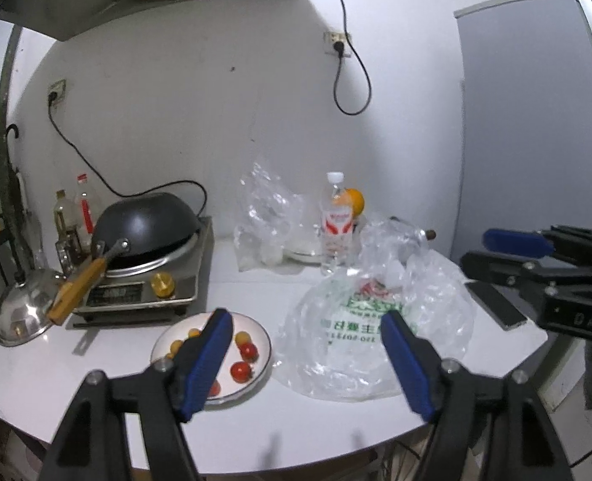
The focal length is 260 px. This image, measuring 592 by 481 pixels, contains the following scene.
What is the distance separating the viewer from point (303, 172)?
31.47 inches

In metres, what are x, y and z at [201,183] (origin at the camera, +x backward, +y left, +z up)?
(-0.748, 0.291, 0.177)

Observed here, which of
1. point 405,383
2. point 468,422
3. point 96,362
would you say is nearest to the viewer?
point 468,422

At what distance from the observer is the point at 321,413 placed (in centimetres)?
25.6

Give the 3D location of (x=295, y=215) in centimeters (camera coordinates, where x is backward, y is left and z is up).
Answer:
(-52.0, 0.1, 5.2)

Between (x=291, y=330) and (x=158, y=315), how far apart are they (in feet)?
0.83

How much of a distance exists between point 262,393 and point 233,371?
4.7 centimetres

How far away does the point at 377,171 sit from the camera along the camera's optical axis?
841 millimetres

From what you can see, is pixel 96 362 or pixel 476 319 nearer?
pixel 96 362

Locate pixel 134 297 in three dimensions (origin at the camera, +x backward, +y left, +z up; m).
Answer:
(-0.376, 0.279, -0.095)

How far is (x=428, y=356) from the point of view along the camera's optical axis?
0.08m

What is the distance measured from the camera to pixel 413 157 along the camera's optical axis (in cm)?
84.6

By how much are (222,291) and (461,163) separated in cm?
102.3

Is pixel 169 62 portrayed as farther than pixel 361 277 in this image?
Yes

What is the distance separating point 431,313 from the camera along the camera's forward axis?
382 mm

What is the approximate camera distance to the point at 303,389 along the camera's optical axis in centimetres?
28.8

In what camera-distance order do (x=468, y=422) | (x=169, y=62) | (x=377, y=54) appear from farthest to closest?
(x=377, y=54) → (x=169, y=62) → (x=468, y=422)

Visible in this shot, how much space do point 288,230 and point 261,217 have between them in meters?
0.07

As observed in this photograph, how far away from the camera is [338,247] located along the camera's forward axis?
518 millimetres

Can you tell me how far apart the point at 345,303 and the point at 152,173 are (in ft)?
2.23

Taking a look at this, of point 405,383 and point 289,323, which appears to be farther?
point 289,323

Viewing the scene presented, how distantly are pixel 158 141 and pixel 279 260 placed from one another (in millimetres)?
525

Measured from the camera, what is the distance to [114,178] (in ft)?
2.21
